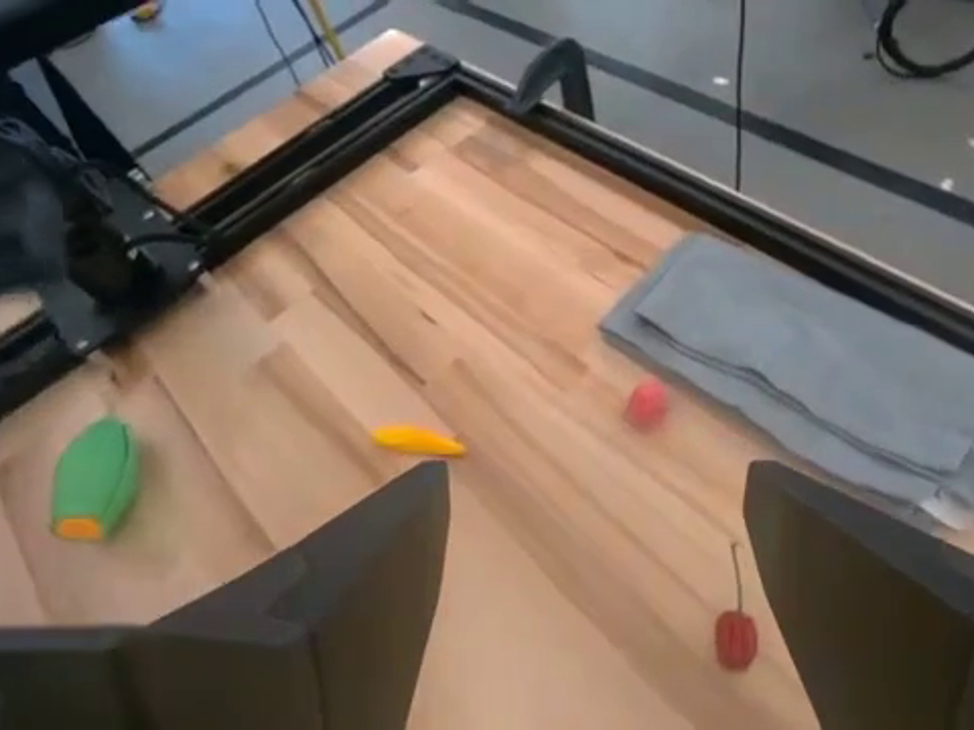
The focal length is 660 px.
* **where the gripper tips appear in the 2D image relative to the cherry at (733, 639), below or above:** Above.
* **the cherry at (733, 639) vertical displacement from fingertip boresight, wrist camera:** 194 mm down.
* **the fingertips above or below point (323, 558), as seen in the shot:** Above.
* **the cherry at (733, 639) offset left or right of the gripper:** 87 mm to the right.
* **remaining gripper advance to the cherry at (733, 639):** 172 mm.
